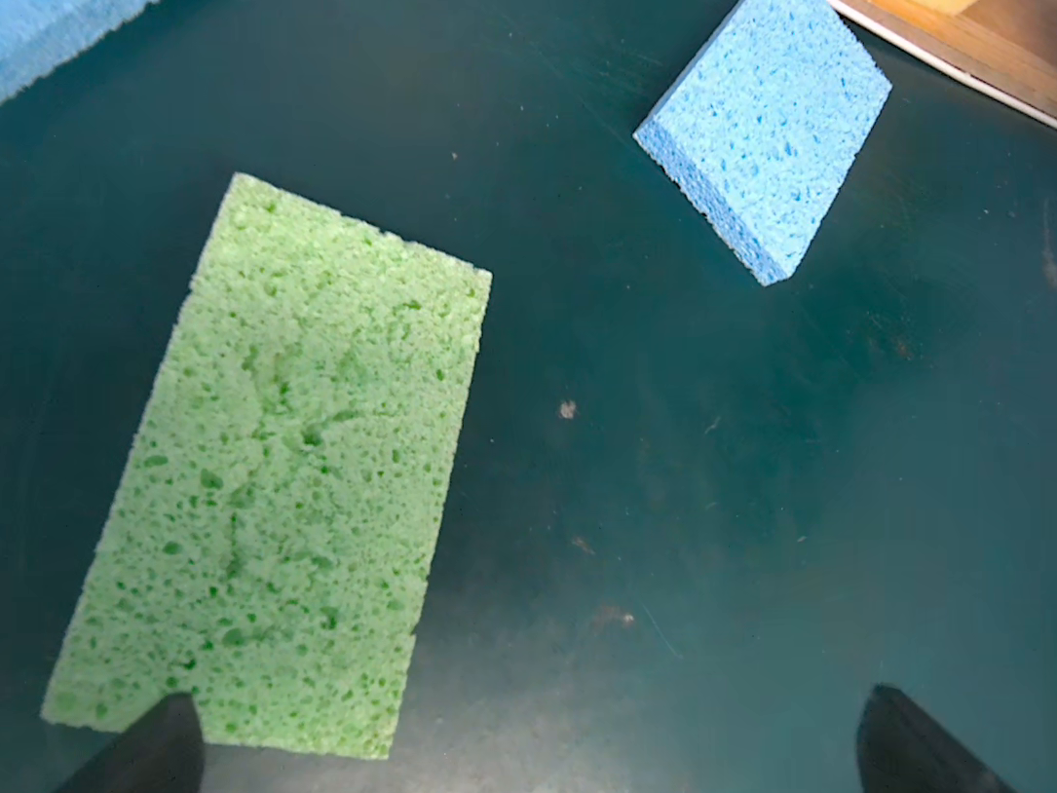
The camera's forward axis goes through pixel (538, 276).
Find the hidden green sponge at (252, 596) in the camera frame (x right, y down, z forward) and report its coordinates in cm.
=> -5.9, 5.2, 14.0
